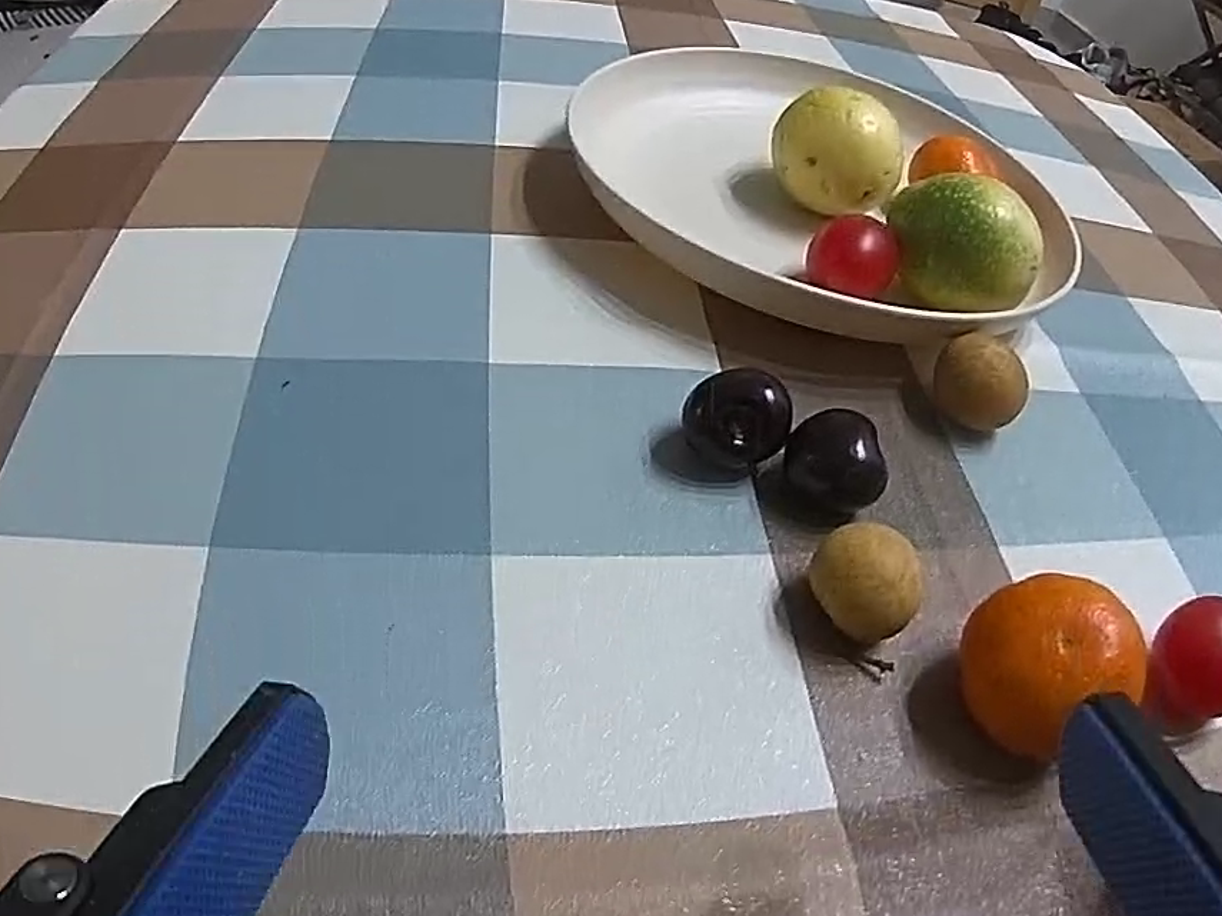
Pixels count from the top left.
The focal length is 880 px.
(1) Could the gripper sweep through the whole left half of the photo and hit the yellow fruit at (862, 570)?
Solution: no
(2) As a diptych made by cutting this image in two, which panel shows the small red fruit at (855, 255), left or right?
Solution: right
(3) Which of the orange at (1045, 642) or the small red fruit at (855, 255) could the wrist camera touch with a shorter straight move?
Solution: the orange
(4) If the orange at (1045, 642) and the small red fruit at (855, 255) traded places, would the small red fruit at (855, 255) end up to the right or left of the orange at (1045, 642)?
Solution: right
